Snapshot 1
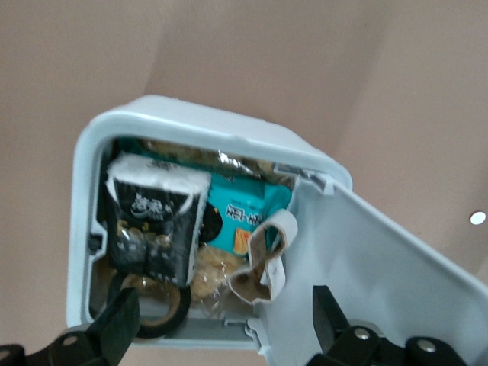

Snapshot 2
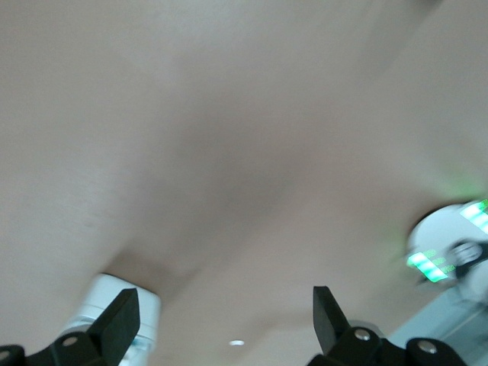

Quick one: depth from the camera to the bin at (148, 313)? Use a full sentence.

From the viewpoint of this photo, the bin at (148, 313) is 0.594 m away.

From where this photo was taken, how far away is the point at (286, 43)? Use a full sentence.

The distance between the lens and the point at (286, 43) is 0.459 m.

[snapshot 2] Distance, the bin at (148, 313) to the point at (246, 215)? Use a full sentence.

A string stretched from the bin at (148, 313) to the point at (246, 215) would measure 0.281 m.

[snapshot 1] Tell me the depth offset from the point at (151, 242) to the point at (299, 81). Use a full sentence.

How much farther the point at (299, 81) is than the point at (151, 242) from the camera: 0.088 m.

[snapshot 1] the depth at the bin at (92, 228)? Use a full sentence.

The distance from the camera to the bin at (92, 228) is 0.160 m.

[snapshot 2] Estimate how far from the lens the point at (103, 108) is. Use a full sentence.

Looking through the camera, the point at (103, 108) is about 0.468 m away.

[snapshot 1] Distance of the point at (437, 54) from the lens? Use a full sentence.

From where the picture was taken, the point at (437, 54) is about 0.265 m away.

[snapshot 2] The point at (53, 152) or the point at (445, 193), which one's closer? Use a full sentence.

In the comparison between the point at (445, 193) and the point at (53, 152), the closer to the camera is the point at (53, 152).

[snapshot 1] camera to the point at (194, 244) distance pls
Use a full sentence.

From where the picture was taken, the point at (194, 244) is about 0.177 m away.

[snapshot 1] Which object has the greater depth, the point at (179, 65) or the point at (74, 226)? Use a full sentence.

Depth comparison of the point at (179, 65) and the point at (74, 226): the farther is the point at (179, 65).

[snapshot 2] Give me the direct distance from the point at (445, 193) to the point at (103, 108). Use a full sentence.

In the real scene, the point at (445, 193) and the point at (103, 108) are separated by 0.695 m, point to point.

